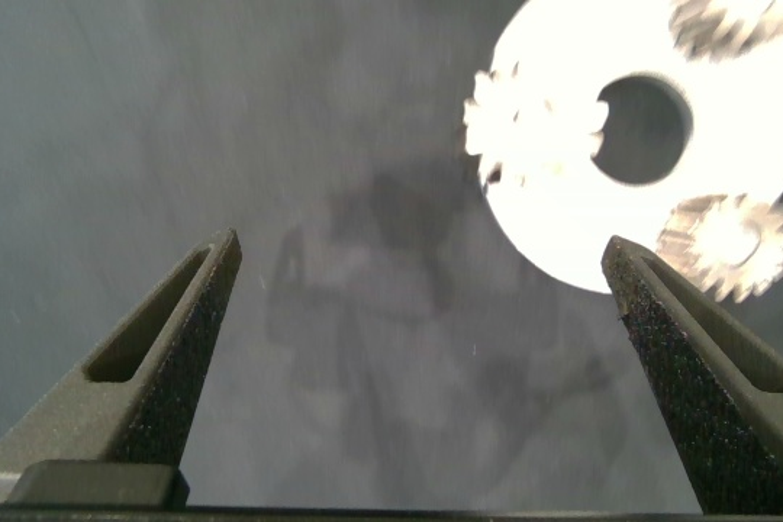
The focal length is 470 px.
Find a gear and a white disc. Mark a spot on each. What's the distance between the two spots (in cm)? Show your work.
Gear: at (725, 245), depth: about 17.9 cm
White disc: at (580, 44), depth: about 19.1 cm
Difference in the image plane: about 9.7 cm
Depth difference = 19.1 - 17.9 = 1.2 cm
Distance = sqrt(difference in the image plane^2 + depth difference^2) = sqrt(9.7^2 + 1.2^2) = 9.8 cm
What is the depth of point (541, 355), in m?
0.221
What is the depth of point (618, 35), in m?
0.190
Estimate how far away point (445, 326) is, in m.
0.218
